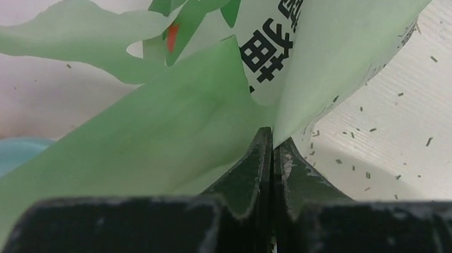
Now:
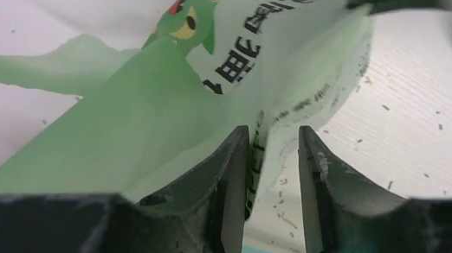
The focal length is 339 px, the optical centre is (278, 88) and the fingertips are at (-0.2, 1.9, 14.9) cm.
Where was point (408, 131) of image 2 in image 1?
out of view
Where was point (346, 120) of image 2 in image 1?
[389, 72]
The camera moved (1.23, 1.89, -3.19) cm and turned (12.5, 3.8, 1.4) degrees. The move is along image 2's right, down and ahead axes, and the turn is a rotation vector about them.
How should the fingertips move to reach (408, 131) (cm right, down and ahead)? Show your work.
Same point in image 1: out of view, so can't triangulate
Estimated depth: about 35.8 cm
Right of the camera = (x - centre x) * depth / focal length = (408 - 278) * 35.8 / 339 = 13.7 cm
Down from the camera = (y - centre y) * depth / focal length = (131 - 88) * 35.8 / 339 = 4.5 cm
From the fingertips = (right, down, depth) - fingertips = (13.7, 4.5, 35.8) - (-0.2, 1.9, 14.9) = (13.9, 2.6, 20.9) cm
Between the fingers? no
